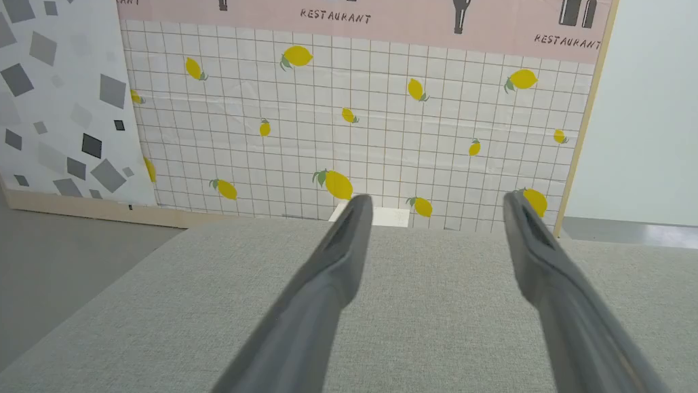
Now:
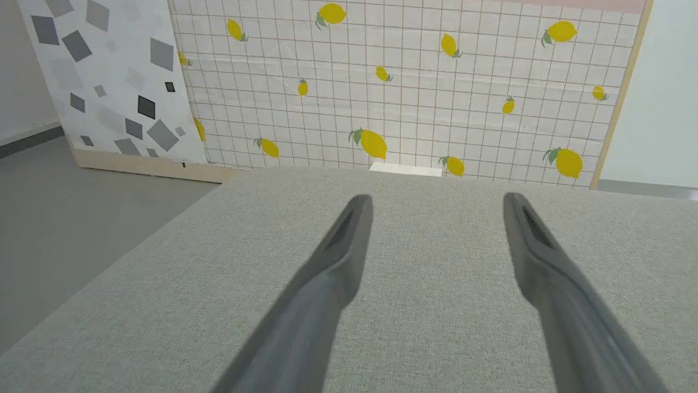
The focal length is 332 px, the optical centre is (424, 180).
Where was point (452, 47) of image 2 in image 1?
[419, 91]
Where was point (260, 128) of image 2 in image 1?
[216, 169]
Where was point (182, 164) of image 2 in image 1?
[129, 206]
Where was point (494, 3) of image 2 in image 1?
[459, 51]
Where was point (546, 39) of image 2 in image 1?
[509, 86]
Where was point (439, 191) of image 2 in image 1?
[408, 247]
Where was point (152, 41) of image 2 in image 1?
[103, 77]
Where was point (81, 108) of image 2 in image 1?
[17, 146]
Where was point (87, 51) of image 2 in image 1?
[29, 86]
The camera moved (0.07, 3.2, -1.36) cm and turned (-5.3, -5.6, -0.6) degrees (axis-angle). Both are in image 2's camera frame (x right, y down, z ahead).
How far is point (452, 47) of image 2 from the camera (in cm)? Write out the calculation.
Same point in image 1: (419, 91)
Lens distortion: small
With the camera's turn undone = (419, 91) rotated by (5.3, 5.6, 0.6) degrees = (453, 57)
Parallax in y = 57 - 47 = 10 px
Pixels from centre = 57 - 180 = -123 px
Depth = (focal length · move down - pixels from centre · move ahead) / parallax = (332 · 3.2 - (-123) · (-1.36)) / 10 = (1062.4 - 167.28) / 10 = 895.12 / 10 = 89.5 cm
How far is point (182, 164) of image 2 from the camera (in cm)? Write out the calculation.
Same point in image 1: (129, 206)
Lens distortion: too large to triangulate
Depth ≈ 115.0 cm
